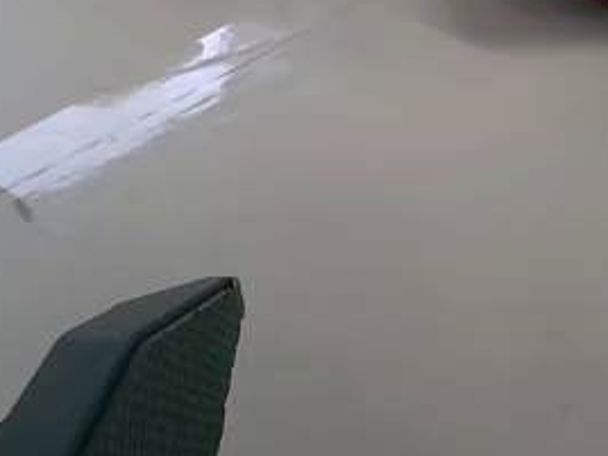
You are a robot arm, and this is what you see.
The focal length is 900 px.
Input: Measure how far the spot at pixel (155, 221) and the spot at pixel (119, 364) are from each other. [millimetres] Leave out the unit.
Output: 208
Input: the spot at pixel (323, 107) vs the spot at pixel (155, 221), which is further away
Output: spot at pixel (323, 107)
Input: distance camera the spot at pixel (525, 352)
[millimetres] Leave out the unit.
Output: 232
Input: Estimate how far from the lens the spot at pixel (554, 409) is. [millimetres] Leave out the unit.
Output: 216
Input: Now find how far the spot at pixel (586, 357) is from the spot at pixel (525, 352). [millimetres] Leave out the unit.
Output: 16
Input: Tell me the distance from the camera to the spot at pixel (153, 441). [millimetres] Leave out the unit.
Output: 78
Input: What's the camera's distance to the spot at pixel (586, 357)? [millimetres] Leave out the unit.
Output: 229
